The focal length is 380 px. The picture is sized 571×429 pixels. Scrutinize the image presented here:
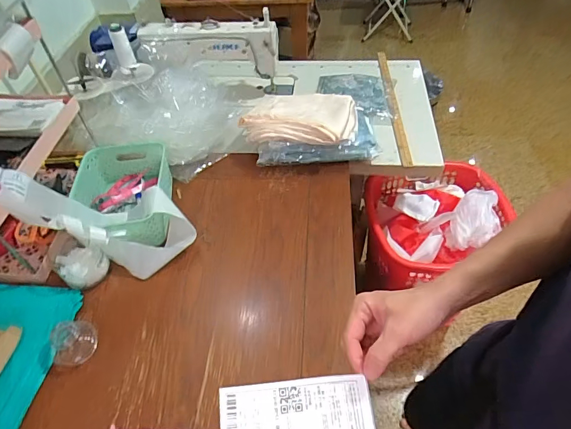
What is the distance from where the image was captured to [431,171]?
1.027 m

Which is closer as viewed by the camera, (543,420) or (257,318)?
(543,420)

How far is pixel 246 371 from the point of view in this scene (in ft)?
2.210

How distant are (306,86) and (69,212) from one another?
0.882 metres

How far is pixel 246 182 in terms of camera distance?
96.3cm

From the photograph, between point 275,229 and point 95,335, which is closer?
point 95,335

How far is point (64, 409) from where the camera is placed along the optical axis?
64.6 centimetres

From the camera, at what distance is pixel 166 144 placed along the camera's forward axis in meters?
0.959

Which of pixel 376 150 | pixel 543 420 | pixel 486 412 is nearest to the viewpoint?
pixel 543 420

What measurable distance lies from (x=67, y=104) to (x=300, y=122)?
0.534 metres

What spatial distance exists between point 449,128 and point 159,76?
180.4 centimetres

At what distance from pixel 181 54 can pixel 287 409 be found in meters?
1.020

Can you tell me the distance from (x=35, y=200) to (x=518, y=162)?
2213 millimetres

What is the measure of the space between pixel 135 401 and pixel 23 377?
0.662 feet

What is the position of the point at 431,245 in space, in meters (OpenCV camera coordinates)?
(0.431, 0.090, 1.129)

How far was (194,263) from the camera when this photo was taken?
81.3cm

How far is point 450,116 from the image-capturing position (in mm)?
2332

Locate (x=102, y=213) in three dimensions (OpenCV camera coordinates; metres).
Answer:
(-0.426, -0.003, 0.892)

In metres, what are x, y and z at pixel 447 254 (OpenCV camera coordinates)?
(0.477, 0.118, 1.125)

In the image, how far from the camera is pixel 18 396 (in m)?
0.642

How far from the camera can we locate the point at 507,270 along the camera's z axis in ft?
1.386

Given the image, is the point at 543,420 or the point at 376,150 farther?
the point at 376,150

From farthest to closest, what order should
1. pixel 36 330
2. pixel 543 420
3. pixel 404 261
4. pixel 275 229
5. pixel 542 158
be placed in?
1. pixel 542 158
2. pixel 404 261
3. pixel 275 229
4. pixel 36 330
5. pixel 543 420
